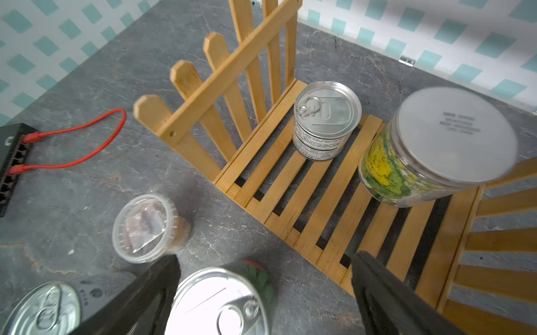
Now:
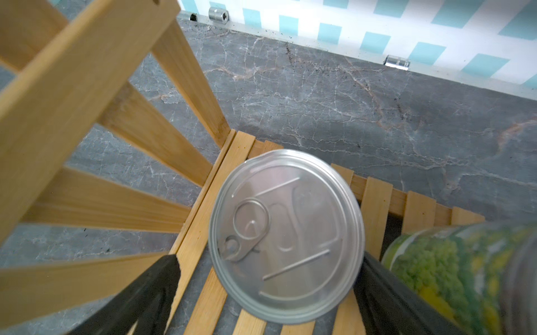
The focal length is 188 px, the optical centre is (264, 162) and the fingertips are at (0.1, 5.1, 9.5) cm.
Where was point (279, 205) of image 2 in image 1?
[326, 103]
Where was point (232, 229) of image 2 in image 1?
[304, 105]
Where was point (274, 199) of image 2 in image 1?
[325, 100]
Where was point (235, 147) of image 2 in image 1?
[295, 87]
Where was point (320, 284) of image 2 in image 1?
[336, 131]
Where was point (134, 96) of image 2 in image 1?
[277, 38]
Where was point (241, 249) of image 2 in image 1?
[306, 112]
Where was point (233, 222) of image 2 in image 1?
[305, 103]
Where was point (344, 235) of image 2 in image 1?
[351, 120]
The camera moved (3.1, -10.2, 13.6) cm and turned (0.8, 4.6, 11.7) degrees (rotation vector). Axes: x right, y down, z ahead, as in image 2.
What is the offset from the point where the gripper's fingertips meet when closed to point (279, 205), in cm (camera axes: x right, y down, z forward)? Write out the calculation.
Same point in image 1: (326, 103)
Lens distortion: small, but non-square pixels can throw off triangulation
Estimated depth: about 9.8 cm
Right of the camera = (x - centre x) * depth / focal length = (279 - 264) * 9.8 / 188 = 0.8 cm
Down from the camera = (y - centre y) * depth / focal length = (205 - 162) * 9.8 / 188 = 2.2 cm
From the fingertips = (right, down, depth) - fingertips = (0.8, 2.2, 9.8) - (0.1, 5.1, 9.5) = (0.7, -2.9, 0.3) cm
Between the fingers? no
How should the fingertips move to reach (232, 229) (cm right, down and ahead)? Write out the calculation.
Same point in image 1: (304, 105)
Lens distortion: small, but non-square pixels can throw off triangulation
Estimated depth: about 9.6 cm
Right of the camera: about -1.6 cm
Down from the camera: about 3.2 cm
From the fingertips = (right, down, depth) - fingertips = (-1.6, 3.2, 9.6) - (0.1, 5.1, 9.5) = (-1.7, -1.9, 0.1) cm
Between the fingers? maybe
